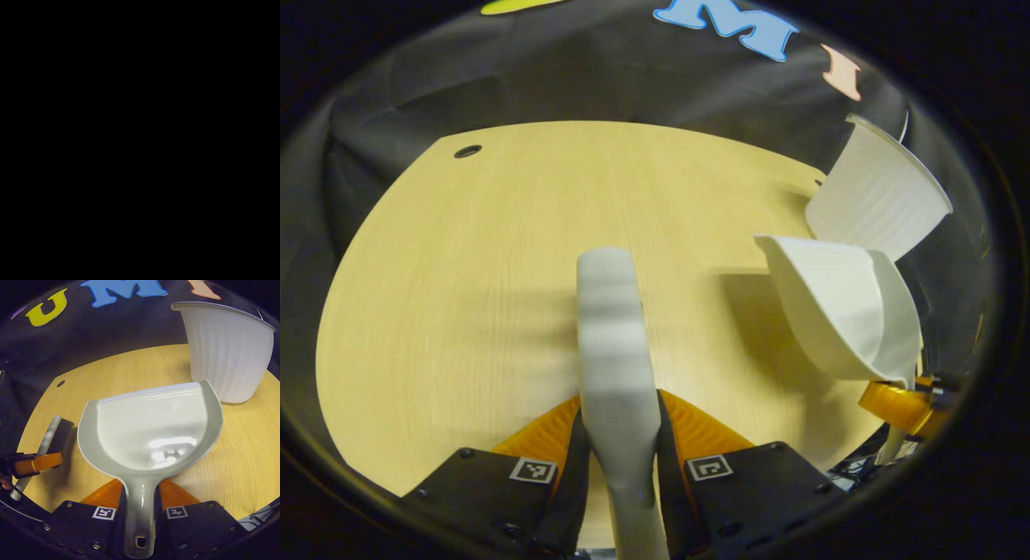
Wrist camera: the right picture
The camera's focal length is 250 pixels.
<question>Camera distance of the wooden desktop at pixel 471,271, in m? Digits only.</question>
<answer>0.213</answer>
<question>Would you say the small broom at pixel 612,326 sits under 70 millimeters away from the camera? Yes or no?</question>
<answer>no</answer>
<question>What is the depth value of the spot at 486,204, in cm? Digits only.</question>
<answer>26.6</answer>
